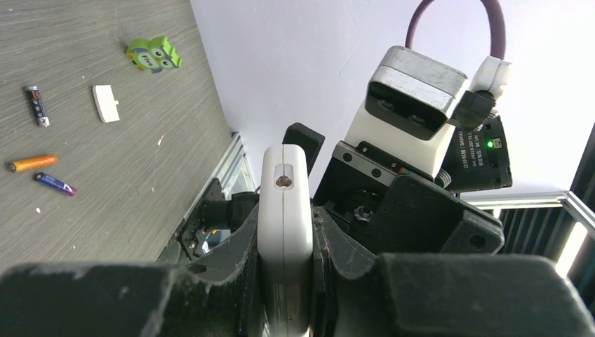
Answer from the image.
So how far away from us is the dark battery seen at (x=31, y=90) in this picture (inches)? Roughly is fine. 12 inches.
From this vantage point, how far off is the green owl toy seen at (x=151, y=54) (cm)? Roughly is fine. 46 centimetres.
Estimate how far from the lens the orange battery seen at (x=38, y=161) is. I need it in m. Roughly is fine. 0.31 metres.
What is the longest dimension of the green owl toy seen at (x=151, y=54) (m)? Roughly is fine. 0.08 metres.
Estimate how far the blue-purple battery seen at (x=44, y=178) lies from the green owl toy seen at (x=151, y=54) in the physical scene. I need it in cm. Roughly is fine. 24 centimetres.
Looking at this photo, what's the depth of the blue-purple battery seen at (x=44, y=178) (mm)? 320 millimetres.
